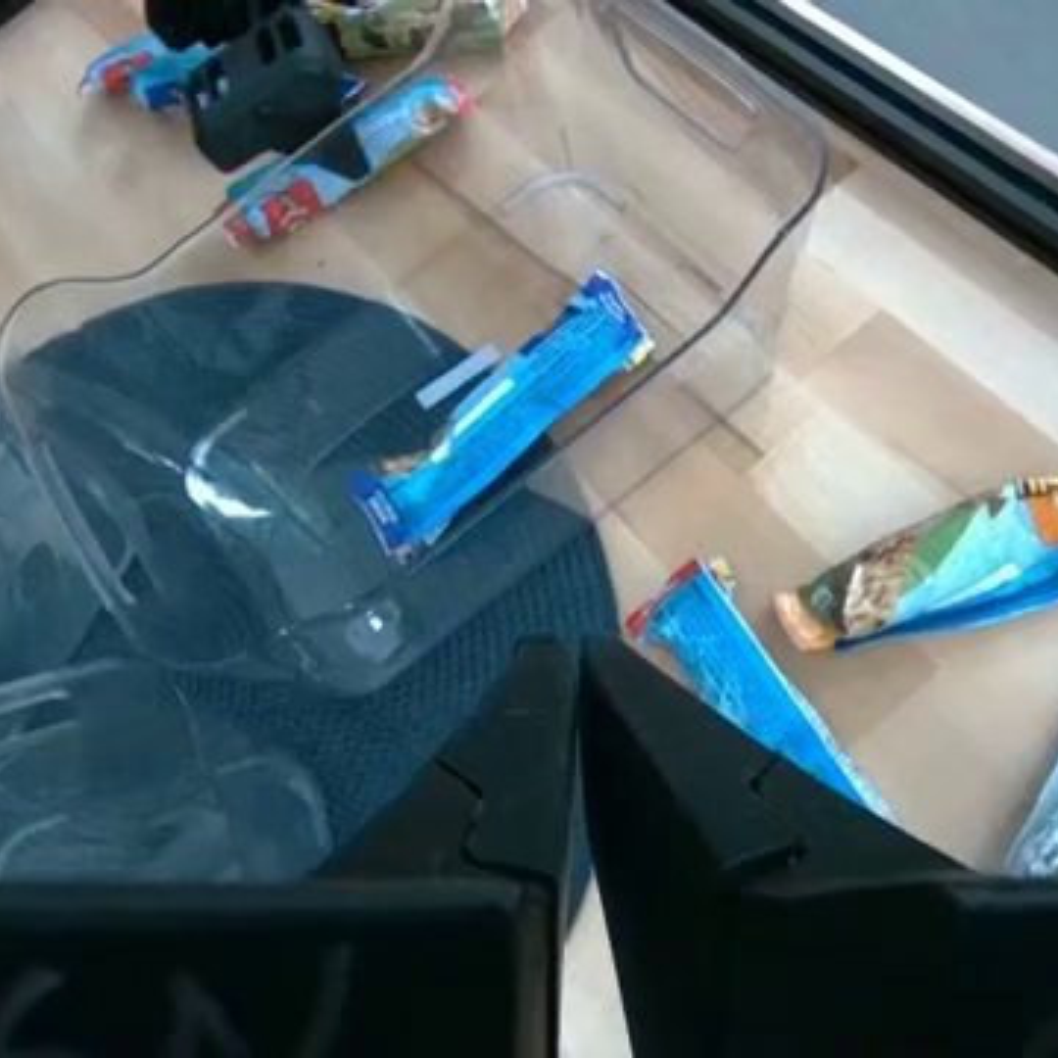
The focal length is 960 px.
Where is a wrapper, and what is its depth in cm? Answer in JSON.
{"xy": [1038, 539], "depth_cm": 30.7}
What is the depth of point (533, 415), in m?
0.358
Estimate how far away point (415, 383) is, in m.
0.406
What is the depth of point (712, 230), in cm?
40.0
